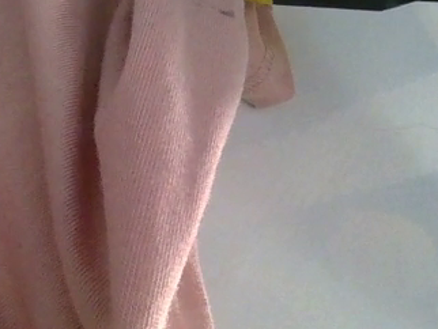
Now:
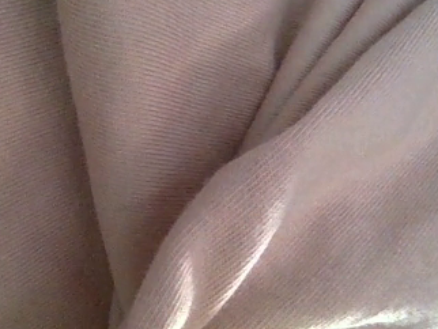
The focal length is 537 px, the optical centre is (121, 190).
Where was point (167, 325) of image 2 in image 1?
moved
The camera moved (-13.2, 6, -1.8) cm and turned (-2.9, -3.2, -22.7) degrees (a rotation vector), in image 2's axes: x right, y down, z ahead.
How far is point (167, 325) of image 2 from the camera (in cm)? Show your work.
Same point in image 1: it moved, so can't triangulate
Estimated depth ≈ 7.8 cm
